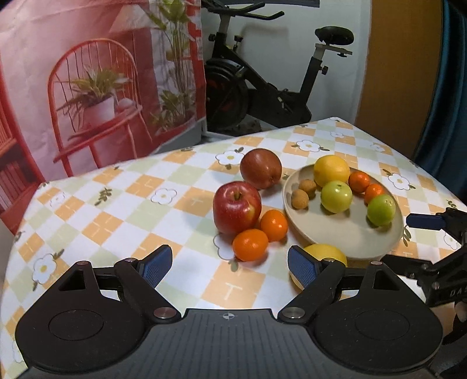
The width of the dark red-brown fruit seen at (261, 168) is 0.063 metres.
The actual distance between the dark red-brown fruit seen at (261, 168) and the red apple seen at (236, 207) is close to 0.093 metres.
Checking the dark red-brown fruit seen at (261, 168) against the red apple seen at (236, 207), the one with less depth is the red apple.
